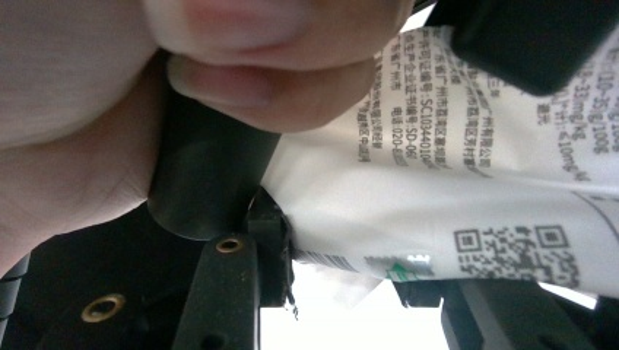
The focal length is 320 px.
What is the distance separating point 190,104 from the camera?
88 mm

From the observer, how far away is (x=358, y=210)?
7.9 centimetres

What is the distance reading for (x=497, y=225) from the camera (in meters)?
0.065

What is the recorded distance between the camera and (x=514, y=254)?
6.2 cm

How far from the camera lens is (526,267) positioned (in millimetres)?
62

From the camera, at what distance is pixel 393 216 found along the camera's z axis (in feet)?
0.246

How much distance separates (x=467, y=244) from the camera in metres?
0.066

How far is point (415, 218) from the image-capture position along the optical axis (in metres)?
0.073

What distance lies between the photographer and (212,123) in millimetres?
90
